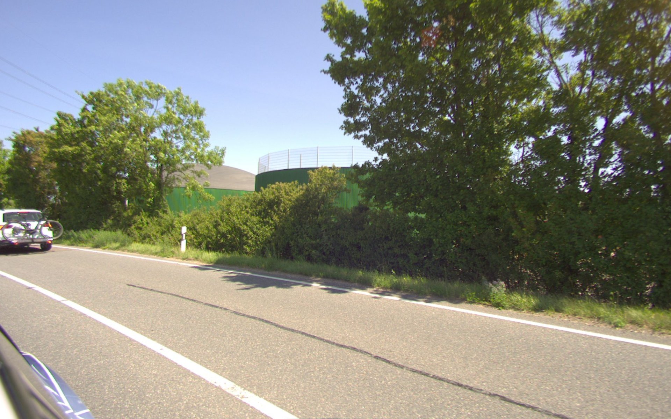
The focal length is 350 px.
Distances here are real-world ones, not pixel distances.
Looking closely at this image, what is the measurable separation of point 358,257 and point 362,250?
0.96 feet

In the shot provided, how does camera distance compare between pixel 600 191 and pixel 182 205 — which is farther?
pixel 182 205

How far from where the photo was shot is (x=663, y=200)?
600cm

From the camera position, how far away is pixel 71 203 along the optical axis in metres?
21.9

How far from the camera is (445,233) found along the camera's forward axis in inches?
321

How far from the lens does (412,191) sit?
29.7 feet

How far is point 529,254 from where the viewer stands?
7131mm

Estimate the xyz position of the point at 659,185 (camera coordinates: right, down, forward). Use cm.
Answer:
(568, -38, 602)

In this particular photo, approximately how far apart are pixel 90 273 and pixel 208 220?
579cm

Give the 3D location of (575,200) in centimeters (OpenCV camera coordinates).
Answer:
(467, -14, 664)

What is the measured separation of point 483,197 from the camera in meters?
7.88

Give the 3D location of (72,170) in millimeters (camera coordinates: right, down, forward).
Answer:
(-14658, -2098, 19793)

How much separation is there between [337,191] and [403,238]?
344cm

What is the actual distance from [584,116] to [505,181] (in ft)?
6.00

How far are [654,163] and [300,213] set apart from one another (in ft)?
27.9

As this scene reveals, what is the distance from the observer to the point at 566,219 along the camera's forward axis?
265 inches

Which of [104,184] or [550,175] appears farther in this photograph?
[104,184]

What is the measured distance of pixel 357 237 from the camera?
9685mm

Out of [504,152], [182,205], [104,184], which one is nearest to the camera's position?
[504,152]

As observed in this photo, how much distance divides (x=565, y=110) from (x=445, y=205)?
9.90 feet

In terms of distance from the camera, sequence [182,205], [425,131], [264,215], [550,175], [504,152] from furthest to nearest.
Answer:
[182,205] → [264,215] → [425,131] → [504,152] → [550,175]

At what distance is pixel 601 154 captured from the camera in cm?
692
